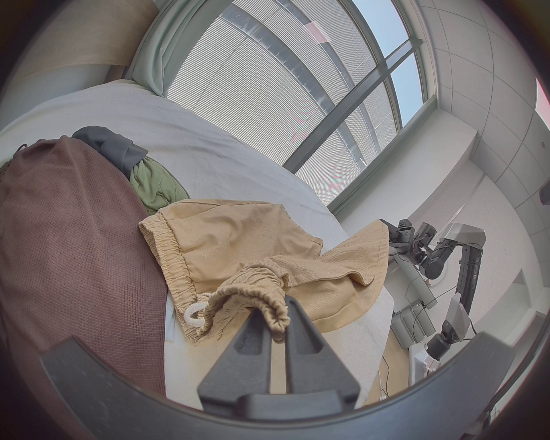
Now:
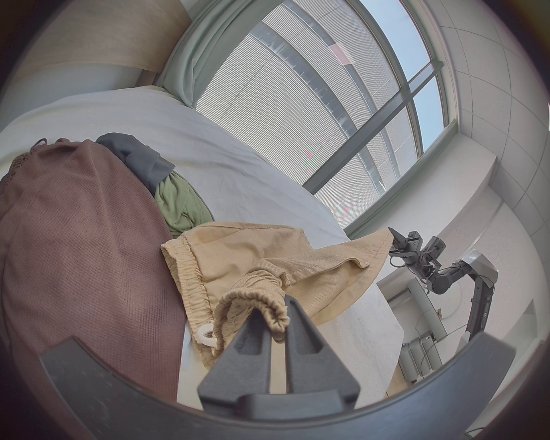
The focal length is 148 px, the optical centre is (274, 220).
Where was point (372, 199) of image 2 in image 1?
[353, 175]
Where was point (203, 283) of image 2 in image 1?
[181, 253]
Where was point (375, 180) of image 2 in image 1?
[357, 157]
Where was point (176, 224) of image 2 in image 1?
[152, 203]
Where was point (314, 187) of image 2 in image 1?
[294, 166]
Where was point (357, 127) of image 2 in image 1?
[334, 104]
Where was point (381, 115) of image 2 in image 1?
[358, 90]
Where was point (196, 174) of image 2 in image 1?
[170, 158]
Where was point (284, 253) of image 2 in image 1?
[263, 226]
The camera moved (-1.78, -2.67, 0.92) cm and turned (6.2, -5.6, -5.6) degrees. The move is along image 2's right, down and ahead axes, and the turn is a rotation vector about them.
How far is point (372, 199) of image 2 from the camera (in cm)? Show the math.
In image 1: (353, 175)
Lens distortion: too large to triangulate
Estimated depth ≈ 186.8 cm
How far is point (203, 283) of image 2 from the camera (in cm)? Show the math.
In image 1: (181, 253)
Lens distortion: too large to triangulate
Estimated depth ≈ 15.8 cm
